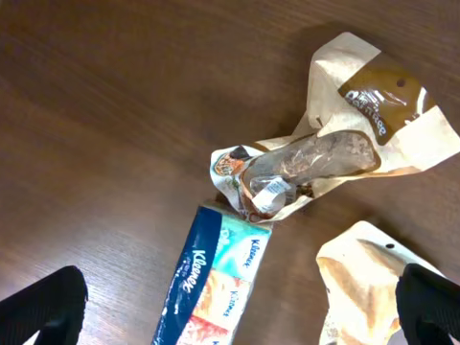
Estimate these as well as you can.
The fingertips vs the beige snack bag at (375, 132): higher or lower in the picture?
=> lower
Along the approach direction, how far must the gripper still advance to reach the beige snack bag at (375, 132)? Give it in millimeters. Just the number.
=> 201
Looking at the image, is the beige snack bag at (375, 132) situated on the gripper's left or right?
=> right
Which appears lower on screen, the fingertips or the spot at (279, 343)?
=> the spot at (279, 343)
